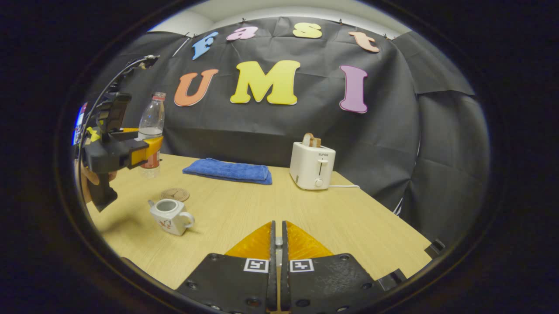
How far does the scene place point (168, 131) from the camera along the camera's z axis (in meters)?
0.710

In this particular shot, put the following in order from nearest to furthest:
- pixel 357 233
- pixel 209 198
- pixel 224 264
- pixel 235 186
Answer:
pixel 224 264 < pixel 357 233 < pixel 209 198 < pixel 235 186

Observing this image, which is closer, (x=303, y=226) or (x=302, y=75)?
(x=303, y=226)

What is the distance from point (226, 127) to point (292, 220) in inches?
23.53

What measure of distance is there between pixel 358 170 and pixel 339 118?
0.984ft

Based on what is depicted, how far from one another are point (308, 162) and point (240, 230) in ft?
1.008

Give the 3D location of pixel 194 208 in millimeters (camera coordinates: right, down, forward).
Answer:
(-195, 104, 296)

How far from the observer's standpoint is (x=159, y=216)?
16.0 centimetres

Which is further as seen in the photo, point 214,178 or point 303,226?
point 214,178

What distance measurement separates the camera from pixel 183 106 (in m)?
0.657

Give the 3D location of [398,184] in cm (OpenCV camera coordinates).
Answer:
(66.4, 8.8, 57.1)

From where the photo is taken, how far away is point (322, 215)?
0.329 meters

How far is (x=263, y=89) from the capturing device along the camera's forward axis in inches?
23.49

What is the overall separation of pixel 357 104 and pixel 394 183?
0.502 meters

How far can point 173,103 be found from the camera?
0.653 metres

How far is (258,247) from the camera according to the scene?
0.303 feet

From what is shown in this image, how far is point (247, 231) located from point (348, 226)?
223 mm

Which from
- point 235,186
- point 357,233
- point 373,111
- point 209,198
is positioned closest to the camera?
point 357,233

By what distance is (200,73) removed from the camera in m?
0.604

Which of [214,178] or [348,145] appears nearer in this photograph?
[214,178]

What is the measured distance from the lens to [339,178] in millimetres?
639

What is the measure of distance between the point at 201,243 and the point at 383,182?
31.79 inches

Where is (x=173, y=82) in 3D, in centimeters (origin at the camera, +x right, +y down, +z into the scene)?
(-70.7, -68.2, 61.1)
